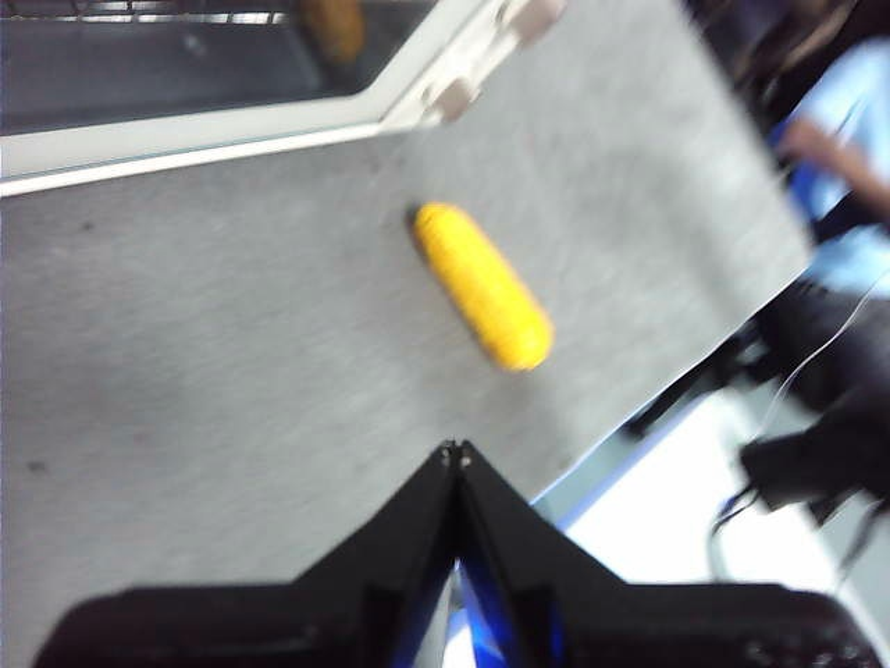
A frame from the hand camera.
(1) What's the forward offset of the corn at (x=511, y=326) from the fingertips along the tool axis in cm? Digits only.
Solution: 30.0
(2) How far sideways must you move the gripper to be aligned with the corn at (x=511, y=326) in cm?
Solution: right: 3.7
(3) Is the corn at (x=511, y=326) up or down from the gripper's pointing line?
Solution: down
